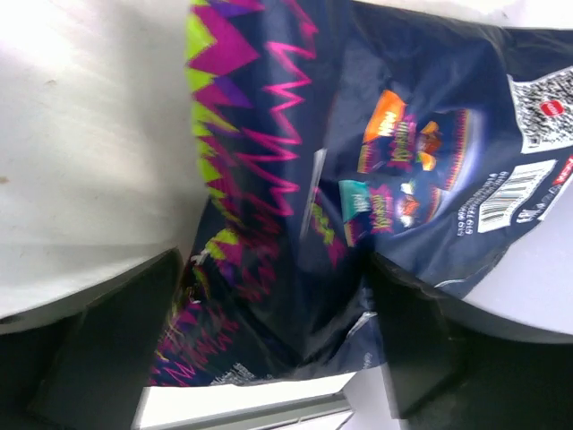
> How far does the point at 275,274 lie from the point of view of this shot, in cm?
10.5 centimeters
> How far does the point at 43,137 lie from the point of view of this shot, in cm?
10.5 centimeters
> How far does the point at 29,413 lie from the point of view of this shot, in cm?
6.4 centimeters
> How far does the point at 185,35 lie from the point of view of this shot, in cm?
10.7 centimeters
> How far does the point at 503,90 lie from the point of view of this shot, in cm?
12.8 centimeters
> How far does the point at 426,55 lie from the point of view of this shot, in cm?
12.0 centimeters
